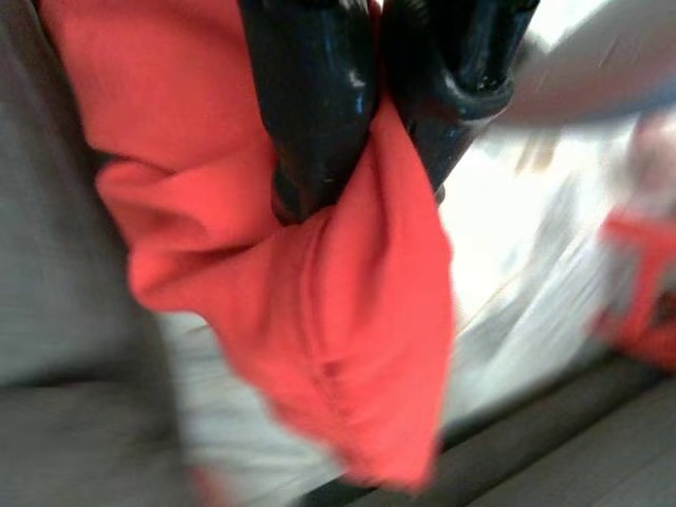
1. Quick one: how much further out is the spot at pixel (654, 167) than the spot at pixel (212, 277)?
Roughly 0.802m.
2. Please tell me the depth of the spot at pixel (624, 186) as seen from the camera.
Roughly 1.043m.
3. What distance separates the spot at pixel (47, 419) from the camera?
Roughly 0.200m.
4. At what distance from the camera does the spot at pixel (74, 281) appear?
Roughly 0.243m.
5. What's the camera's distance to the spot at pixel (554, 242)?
Roughly 1.003m.
